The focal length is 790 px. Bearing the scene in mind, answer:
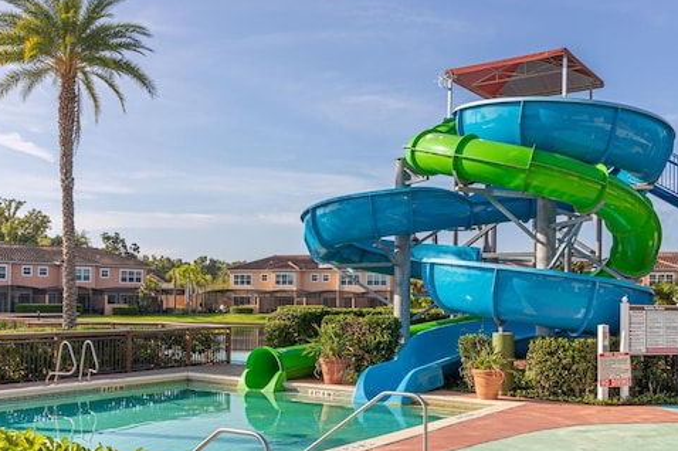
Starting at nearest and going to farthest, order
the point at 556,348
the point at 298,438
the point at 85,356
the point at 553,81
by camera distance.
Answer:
the point at 298,438 → the point at 556,348 → the point at 85,356 → the point at 553,81

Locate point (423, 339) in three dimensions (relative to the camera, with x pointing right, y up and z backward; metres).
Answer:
(1.95, -2.64, -18.27)

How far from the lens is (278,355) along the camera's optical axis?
1839 centimetres

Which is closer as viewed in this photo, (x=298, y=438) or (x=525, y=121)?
(x=298, y=438)

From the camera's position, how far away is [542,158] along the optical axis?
16789 millimetres

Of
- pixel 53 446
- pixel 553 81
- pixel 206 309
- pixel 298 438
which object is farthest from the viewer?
pixel 206 309

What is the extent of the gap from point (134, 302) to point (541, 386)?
63036mm

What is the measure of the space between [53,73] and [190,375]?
12.0 m

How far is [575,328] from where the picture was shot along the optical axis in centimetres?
1641

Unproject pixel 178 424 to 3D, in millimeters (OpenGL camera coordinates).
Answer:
(-2832, -3508, -13931)

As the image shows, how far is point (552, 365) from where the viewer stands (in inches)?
608

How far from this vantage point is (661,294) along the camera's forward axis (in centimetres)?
2170

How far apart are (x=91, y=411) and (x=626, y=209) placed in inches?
478

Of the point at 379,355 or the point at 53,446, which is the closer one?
the point at 53,446

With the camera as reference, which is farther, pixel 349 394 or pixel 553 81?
pixel 553 81

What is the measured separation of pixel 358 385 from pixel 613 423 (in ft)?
17.1

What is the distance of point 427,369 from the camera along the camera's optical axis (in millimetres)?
16566

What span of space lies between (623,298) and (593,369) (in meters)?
1.51

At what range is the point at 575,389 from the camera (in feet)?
50.3

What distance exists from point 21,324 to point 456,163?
1771cm

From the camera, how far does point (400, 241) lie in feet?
65.5

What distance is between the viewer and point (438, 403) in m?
15.3

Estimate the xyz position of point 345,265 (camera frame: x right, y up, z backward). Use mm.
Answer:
(179, -1122, -21896)
